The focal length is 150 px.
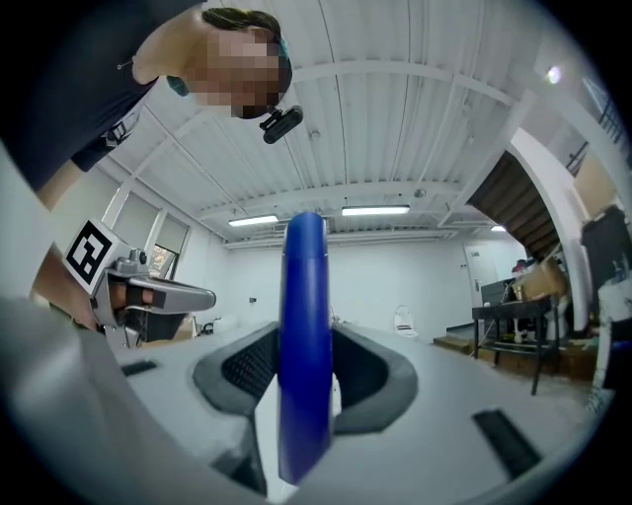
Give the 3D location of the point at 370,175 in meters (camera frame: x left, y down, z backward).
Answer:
(-0.972, -1.230, -2.060)

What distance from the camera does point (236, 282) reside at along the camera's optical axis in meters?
4.029

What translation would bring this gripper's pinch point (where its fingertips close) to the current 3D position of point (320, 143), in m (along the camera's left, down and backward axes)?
(-0.168, -1.469, -1.545)

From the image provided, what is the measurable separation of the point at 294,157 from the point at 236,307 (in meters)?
3.840

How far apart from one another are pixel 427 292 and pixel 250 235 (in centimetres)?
474.4

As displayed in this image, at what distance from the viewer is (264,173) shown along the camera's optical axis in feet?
7.075

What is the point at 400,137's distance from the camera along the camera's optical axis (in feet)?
4.633

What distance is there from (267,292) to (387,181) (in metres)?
3.552

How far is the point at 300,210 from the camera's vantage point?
307.2 centimetres

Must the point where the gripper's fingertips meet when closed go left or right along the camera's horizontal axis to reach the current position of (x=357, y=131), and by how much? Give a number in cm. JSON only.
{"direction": "right", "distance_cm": 60.5}

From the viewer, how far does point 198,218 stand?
3.044 metres

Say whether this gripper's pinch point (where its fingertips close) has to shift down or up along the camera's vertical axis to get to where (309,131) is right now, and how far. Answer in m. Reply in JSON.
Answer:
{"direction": "up", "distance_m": 1.529}

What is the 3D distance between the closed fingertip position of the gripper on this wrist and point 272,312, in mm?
3781

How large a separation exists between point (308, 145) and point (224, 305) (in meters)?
4.358

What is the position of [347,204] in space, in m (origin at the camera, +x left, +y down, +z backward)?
(-0.768, -0.978, -2.803)

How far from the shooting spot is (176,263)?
9.479ft

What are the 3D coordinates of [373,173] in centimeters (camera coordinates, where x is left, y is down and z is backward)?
(-100.8, -124.8, -202.2)

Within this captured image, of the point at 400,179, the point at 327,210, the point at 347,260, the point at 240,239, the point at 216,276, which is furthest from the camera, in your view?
the point at 240,239

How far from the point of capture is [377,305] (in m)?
3.014

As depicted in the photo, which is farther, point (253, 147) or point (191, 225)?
point (191, 225)

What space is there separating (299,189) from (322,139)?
99.7cm

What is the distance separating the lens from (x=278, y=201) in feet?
8.318

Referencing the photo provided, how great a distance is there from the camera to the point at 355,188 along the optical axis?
223.6cm

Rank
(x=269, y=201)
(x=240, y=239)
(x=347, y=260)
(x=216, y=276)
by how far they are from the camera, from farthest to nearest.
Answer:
(x=240, y=239), (x=216, y=276), (x=347, y=260), (x=269, y=201)

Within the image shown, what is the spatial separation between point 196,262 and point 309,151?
3.638 meters

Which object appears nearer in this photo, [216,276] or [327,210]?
[327,210]

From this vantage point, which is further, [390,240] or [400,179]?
[390,240]
